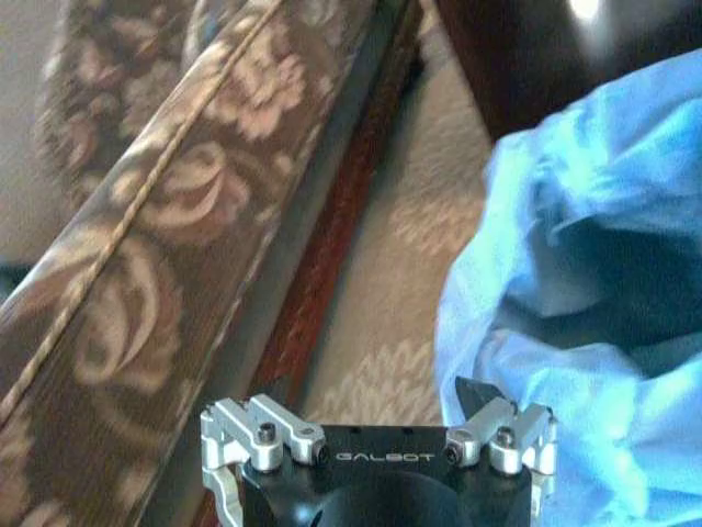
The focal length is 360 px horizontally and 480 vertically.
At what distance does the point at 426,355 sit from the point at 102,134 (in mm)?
978

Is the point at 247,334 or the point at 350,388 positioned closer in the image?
the point at 247,334

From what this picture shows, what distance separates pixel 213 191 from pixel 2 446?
0.305 meters

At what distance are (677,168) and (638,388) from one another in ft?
0.469

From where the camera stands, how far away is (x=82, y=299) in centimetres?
40.7

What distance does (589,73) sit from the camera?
51.0 centimetres

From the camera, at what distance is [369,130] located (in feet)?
3.081

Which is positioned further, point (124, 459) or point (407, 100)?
point (407, 100)

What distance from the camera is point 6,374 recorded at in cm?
36.4

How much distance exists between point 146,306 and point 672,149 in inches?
20.44

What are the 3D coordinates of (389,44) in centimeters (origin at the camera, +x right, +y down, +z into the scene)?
(10.1, -50.2, 107.4)

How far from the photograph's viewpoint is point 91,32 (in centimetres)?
106.5

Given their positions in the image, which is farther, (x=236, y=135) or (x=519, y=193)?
(x=236, y=135)

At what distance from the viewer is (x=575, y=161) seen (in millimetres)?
274

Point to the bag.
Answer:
[592,328]

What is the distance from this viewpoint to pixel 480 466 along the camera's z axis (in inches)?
4.78

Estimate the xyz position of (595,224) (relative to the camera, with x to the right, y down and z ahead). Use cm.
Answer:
(18.5, -2.5, 27.5)

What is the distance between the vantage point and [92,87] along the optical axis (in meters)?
1.014
